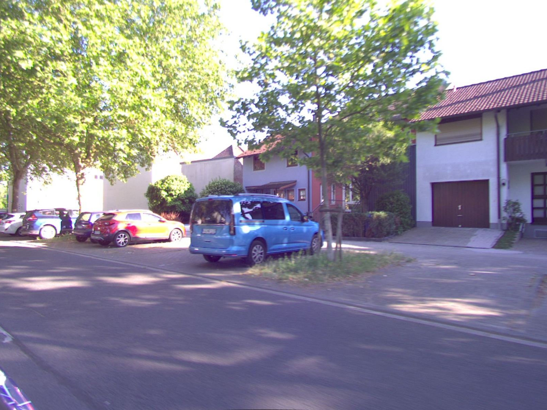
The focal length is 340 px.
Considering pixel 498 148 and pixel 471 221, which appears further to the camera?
pixel 471 221

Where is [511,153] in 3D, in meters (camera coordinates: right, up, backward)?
(10.02, 2.09, -14.54)

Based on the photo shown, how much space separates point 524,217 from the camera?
1395cm

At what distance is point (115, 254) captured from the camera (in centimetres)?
1158

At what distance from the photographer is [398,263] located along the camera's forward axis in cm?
868

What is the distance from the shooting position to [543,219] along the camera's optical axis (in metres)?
15.0

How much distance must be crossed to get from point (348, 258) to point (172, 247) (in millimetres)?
7566

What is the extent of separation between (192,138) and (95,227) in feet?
23.4

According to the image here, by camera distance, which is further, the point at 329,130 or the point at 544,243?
the point at 544,243

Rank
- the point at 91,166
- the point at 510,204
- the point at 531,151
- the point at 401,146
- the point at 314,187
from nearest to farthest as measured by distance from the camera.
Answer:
the point at 401,146 < the point at 510,204 < the point at 531,151 < the point at 91,166 < the point at 314,187

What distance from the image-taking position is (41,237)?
17548mm

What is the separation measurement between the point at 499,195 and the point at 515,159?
5.14 ft

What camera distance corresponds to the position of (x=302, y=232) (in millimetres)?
10187

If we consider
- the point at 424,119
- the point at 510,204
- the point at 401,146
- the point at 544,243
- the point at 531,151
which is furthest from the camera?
the point at 531,151

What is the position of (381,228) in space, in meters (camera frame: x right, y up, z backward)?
(4.44, -0.96, -14.19)

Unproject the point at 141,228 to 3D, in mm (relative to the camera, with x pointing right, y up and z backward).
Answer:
(-5600, -961, -14351)

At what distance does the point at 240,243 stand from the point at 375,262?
3.35 meters

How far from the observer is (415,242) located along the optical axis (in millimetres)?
13924

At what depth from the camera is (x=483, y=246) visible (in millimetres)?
12271

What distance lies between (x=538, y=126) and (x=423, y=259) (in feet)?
34.3

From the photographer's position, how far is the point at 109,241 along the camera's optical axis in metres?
13.4

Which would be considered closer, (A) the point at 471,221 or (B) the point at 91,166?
(A) the point at 471,221

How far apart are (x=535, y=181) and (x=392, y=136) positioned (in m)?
10.7
